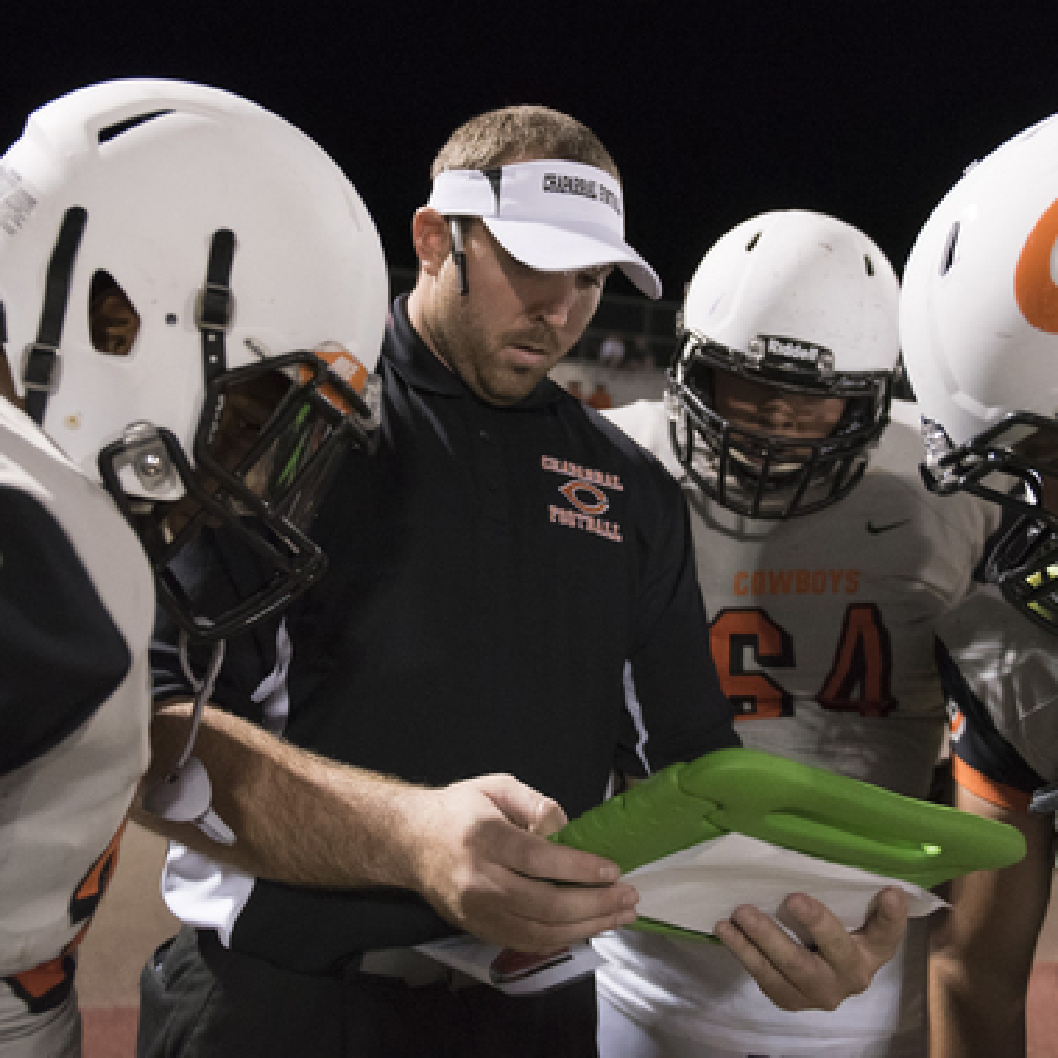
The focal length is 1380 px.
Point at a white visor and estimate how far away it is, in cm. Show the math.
Position in the image: (548, 216)
Opposite edges: (436, 177), (657, 274)
Apparent size = √((657 − 436)² + (274 − 177)²) = 241 px
Real size ≈ 19.4 cm
Depth = focal length × real size ÷ apparent size = 1380 × 19.4 ÷ 241 = 111.1 cm
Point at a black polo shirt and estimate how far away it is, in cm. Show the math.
Position in the image: (484, 623)
Opposite edges: (305, 970), (590, 411)
Apparent size = √((590 − 305)² + (970 − 411)²) = 627 px
Real size ≈ 47.0 cm
Depth = focal length × real size ÷ apparent size = 1380 × 47.0 ÷ 627 = 103.4 cm
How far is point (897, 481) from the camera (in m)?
1.413
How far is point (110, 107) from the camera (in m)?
0.848
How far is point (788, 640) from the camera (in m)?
1.332
